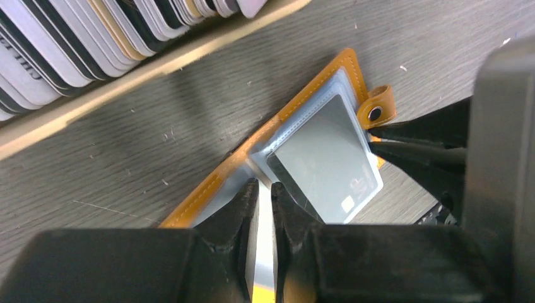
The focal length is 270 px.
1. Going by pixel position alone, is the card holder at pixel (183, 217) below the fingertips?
yes
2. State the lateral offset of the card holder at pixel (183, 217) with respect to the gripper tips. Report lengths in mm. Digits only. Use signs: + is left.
39
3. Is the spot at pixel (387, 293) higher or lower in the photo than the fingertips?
lower
